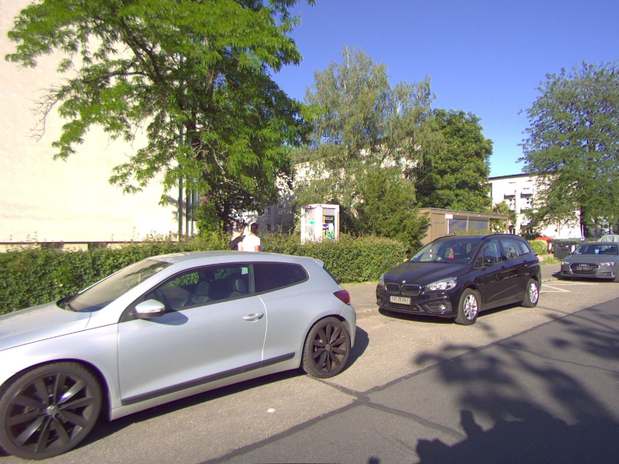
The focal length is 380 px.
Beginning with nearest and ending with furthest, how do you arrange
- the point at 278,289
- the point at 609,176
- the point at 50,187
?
the point at 278,289, the point at 50,187, the point at 609,176

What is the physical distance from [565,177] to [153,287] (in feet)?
140

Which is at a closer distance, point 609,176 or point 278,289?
point 278,289

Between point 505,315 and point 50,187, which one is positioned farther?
point 50,187

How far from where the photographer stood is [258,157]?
13.0 metres

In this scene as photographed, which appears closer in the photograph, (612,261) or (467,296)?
(467,296)

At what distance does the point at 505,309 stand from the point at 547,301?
1614 mm

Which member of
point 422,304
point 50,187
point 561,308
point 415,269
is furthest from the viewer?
point 50,187

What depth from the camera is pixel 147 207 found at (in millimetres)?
17554

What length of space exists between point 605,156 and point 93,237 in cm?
4347

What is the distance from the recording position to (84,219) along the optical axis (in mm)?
15898

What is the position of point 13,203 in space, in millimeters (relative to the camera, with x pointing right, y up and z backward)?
(-11313, 1022, -14312)

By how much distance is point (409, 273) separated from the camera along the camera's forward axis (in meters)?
7.08

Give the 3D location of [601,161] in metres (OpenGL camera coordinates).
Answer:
(26.59, 6.19, -35.34)

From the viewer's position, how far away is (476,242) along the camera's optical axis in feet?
26.3

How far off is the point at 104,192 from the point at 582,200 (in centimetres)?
3885

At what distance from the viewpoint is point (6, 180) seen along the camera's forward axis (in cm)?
1421

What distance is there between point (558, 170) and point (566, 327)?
37.1 m

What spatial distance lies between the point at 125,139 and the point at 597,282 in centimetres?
1759

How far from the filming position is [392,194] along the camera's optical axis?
74.2 feet

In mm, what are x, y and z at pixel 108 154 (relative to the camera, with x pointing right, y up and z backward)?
(-8780, 3247, -16477)

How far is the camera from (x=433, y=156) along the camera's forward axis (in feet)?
117

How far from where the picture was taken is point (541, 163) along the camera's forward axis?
38.4 metres
